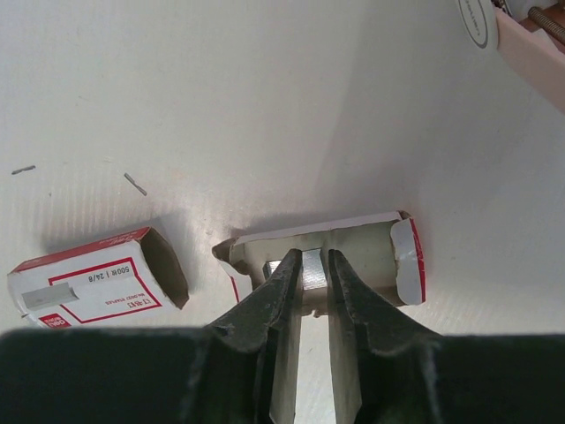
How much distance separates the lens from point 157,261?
0.162 metres

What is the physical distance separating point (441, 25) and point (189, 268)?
0.453ft

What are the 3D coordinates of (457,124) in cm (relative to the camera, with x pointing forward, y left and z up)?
(13.0, -6.3, 3.1)

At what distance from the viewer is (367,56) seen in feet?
0.428

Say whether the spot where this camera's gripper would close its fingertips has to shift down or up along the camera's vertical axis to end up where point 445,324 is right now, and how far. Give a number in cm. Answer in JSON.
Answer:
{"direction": "down", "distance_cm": 3.0}

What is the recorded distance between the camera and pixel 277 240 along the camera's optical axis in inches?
6.09

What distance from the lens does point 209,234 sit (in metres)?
0.165

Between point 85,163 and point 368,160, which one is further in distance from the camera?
point 85,163

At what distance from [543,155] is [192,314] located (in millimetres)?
159

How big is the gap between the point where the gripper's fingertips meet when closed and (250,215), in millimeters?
31

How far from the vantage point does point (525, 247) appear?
136mm

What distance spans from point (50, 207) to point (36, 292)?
3.8 cm

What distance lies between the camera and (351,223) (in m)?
0.147

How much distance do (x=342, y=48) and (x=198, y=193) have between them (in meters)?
0.080

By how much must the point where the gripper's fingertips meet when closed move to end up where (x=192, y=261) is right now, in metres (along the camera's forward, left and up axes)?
(0.022, 0.052, -0.004)

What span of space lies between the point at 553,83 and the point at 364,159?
68 mm

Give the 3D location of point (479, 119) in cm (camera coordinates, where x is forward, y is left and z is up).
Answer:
(12.8, -7.0, 3.3)

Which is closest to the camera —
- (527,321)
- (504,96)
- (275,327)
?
(275,327)

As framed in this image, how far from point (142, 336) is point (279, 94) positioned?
120 millimetres

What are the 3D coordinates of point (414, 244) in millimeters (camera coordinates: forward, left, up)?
(139, -50, -12)

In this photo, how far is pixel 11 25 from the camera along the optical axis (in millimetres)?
158

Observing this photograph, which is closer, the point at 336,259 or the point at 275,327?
the point at 275,327

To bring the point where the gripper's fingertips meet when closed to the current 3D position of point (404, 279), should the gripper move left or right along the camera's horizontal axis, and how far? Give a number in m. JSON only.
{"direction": "right", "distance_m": 0.035}

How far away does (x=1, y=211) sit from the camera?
18.6 centimetres

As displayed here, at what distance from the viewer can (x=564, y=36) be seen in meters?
0.085

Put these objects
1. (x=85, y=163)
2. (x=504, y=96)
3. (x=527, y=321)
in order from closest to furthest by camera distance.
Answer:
1. (x=504, y=96)
2. (x=527, y=321)
3. (x=85, y=163)
